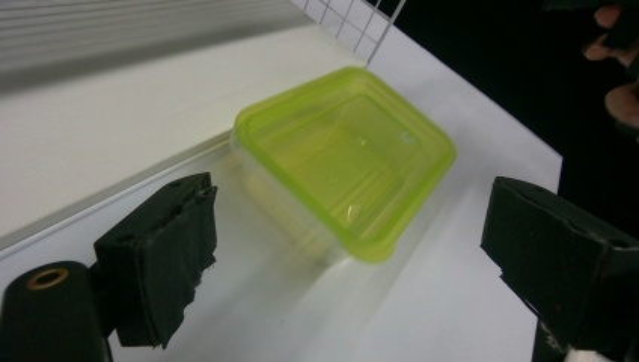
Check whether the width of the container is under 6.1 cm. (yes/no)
no
